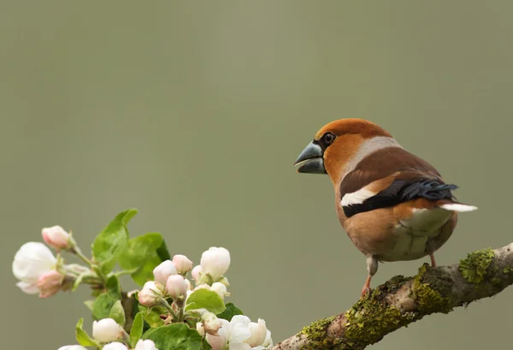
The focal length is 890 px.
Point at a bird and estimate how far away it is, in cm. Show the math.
Location: (383, 193)
Edge pixels: (321, 128), (436, 265)
Apparent size = sqrt((436 - 321)^2 + (265 - 128)^2) = 179 px
Real size ≈ 11.2 cm
Distance = focal length * real size / apparent size = 890 * 11.2 / 179 = 55.7 cm
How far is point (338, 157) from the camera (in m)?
0.655
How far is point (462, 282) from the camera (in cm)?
45.6
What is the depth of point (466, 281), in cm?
45.5
